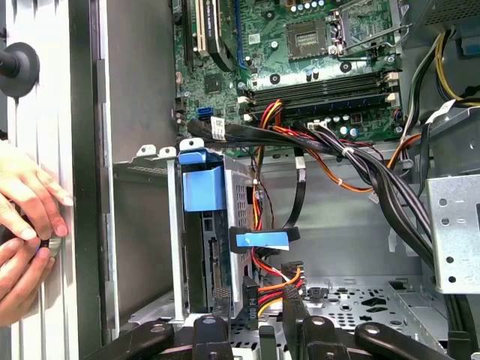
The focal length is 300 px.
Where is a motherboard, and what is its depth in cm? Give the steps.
Location: (322, 56)
Endpoints: (176, 70), (399, 70)
Span in pixels = 399 - 176 = 223 px
Real span ≈ 24.5 cm
Distance = focal length × real span / span in pixels = 300 × 24.5 / 223 = 33.0 cm
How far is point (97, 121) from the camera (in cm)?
20.1
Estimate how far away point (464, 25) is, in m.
0.273
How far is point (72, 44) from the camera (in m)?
0.206
